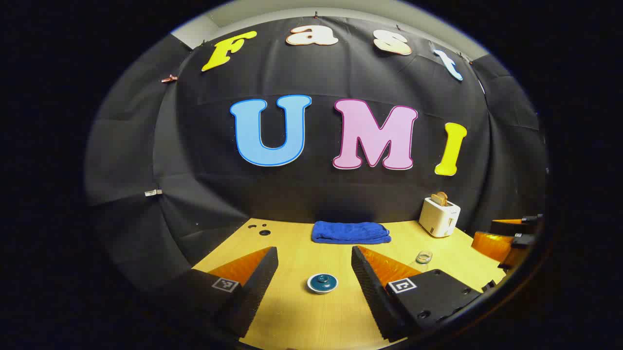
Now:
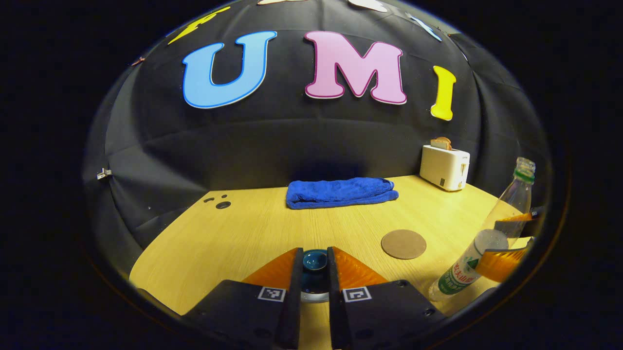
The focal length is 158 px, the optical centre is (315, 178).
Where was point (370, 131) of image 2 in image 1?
[379, 190]
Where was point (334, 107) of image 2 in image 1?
[353, 173]
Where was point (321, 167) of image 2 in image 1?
[340, 213]
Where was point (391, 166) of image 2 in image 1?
[396, 213]
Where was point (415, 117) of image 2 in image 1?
[419, 177]
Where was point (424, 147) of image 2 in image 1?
[425, 199]
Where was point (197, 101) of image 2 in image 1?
[251, 157]
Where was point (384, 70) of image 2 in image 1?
[397, 139]
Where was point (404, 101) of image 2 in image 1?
[410, 166]
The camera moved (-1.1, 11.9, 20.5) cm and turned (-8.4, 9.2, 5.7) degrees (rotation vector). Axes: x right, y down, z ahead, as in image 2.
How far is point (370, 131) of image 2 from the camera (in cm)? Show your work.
Match in image 1: (379, 190)
Lens distortion: too large to triangulate
Estimated depth ≈ 49.3 cm
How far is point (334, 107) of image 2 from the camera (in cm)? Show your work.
Match in image 1: (353, 173)
Lens distortion: too large to triangulate
Estimated depth ≈ 43.6 cm
